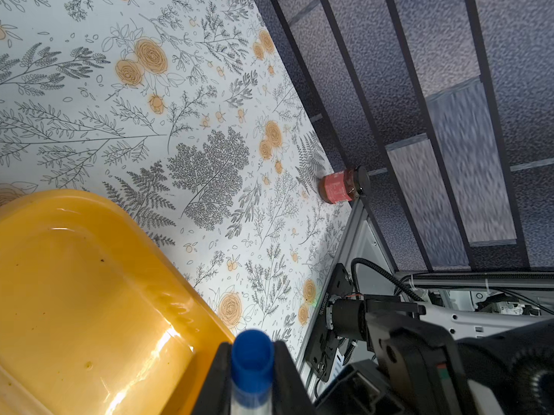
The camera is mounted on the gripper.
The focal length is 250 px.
**Question:** How far is the red-labelled jar at pixel column 340, row 186 from where the picture was taken? [centimeters]
**Answer:** I'd estimate 49.7 cm.

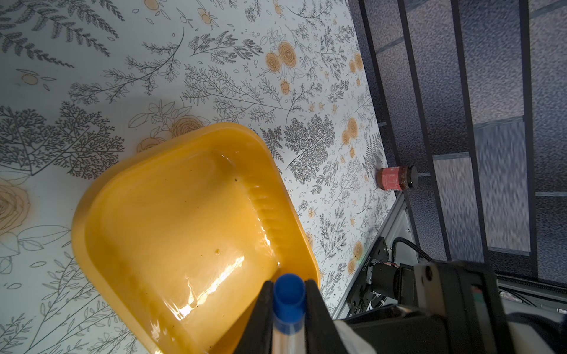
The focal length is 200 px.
**Question:** How far is the point at column 237, row 227 from where the picture was taken? [centimeters]
**Answer:** I'd estimate 25.6 cm.

